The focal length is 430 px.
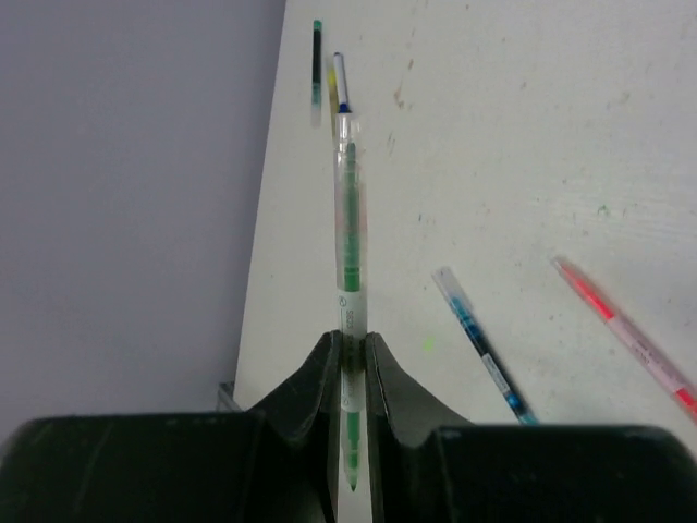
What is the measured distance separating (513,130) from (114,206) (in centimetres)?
53.2

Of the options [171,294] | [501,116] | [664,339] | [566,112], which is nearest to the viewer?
[664,339]

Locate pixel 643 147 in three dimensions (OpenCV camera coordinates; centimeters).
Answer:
(16.6, -7.0, 24.6)

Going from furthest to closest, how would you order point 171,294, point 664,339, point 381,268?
point 171,294
point 381,268
point 664,339

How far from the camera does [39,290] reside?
0.561 metres

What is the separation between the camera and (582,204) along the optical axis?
0.895 feet

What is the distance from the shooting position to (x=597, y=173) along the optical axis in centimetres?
26.6

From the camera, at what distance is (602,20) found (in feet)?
0.880

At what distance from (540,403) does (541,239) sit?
11.2 centimetres

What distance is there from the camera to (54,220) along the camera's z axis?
0.555 m

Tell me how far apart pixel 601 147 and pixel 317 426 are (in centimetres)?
26.7

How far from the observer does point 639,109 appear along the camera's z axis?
0.249 metres

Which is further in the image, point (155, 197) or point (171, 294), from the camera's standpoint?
point (171, 294)

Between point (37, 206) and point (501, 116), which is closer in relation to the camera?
point (501, 116)

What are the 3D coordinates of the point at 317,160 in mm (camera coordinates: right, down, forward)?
(-50, -135, 537)

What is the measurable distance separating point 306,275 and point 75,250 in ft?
1.054

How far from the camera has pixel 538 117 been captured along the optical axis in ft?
0.985

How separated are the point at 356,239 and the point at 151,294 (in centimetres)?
60.6

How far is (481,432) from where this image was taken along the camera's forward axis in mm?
34

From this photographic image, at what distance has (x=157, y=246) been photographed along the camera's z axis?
63.7 centimetres

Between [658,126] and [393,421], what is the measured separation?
25.5 centimetres

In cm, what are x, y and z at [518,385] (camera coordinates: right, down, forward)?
(11.4, 8.2, 30.1)
